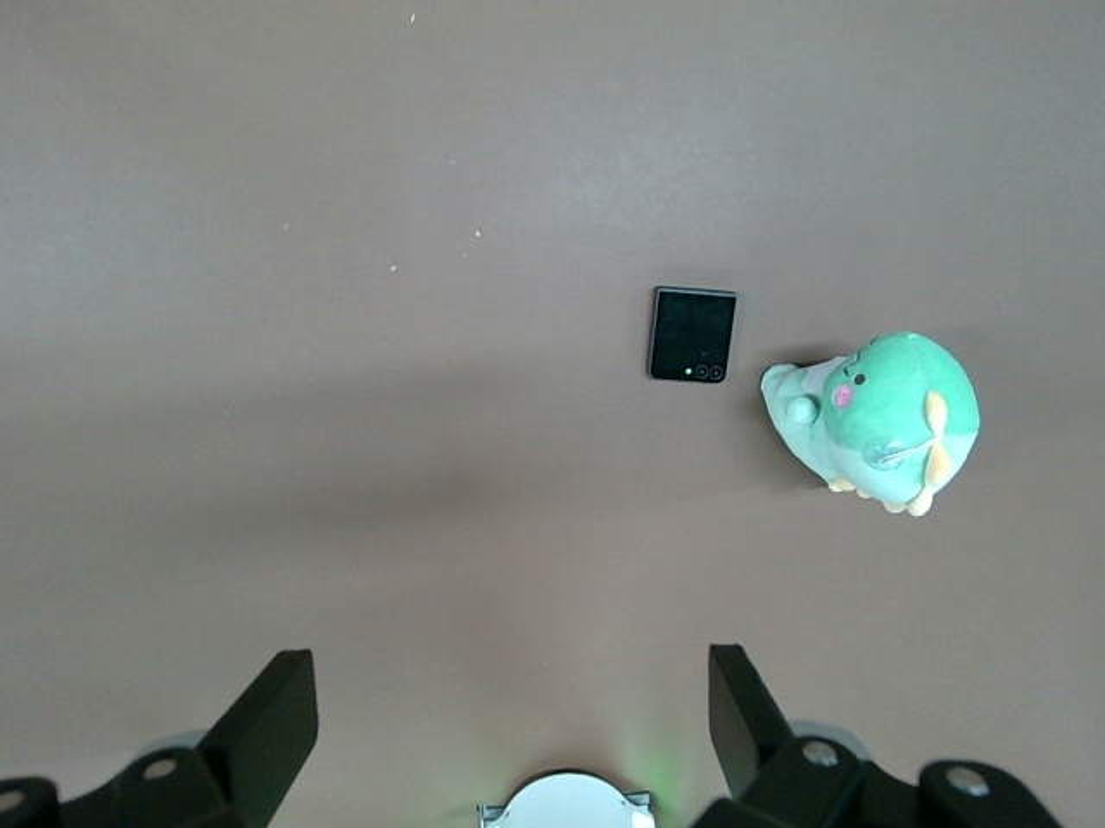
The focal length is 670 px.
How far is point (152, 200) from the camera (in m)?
0.572
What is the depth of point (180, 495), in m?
0.632
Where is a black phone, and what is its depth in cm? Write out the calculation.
Pixel: (693, 318)
Endpoints: (687, 379), (696, 288)
Size in the image = √((696 − 687)² + (379 − 288)²) = 91 px
True size ≈ 8.2 cm
Depth = focal length × true size / size in the image = 670 × 8.2 / 91 = 60.4 cm
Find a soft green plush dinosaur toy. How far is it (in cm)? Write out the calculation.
Pixel: (881, 418)
Endpoints: (857, 353), (902, 509)
Size in the image = √((902 − 857)² + (509 − 353)²) = 162 px
True size ≈ 12.0 cm
Depth = focal length × true size / size in the image = 670 × 12.0 / 162 = 49.6 cm
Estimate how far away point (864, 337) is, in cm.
61.6
